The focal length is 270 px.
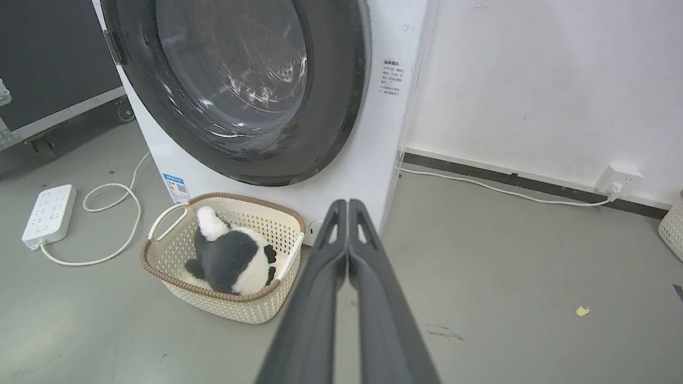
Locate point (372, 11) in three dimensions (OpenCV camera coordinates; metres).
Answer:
(0.040, -0.236, 0.351)

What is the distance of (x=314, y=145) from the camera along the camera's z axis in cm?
45.0

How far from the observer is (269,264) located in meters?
0.629

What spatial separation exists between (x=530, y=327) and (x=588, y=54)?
28.49 inches

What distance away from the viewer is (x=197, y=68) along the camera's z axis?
1.753ft

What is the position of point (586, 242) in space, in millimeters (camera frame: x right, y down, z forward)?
(736, 153, 795)

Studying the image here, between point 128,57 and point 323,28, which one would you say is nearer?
point 323,28

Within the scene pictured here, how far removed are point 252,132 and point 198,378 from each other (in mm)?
476

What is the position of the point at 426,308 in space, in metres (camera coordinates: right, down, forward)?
(0.197, 0.269, 0.627)

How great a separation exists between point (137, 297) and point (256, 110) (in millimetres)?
506

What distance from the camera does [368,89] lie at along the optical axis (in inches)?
16.15

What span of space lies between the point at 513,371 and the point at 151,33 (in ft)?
3.104

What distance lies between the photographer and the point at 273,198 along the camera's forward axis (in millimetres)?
632

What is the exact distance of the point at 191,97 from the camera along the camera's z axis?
543mm

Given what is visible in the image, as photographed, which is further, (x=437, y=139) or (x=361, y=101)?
(x=437, y=139)

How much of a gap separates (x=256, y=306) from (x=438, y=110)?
2.640ft

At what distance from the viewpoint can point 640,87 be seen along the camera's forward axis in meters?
0.704

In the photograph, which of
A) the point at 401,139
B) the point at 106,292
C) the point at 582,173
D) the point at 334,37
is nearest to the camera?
the point at 334,37

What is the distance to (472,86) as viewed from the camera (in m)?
0.842

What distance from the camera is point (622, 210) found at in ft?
2.972

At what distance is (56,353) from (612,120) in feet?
4.910

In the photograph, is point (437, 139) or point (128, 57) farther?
point (437, 139)

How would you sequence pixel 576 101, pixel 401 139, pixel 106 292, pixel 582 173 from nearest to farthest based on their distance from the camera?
1. pixel 401 139
2. pixel 106 292
3. pixel 576 101
4. pixel 582 173
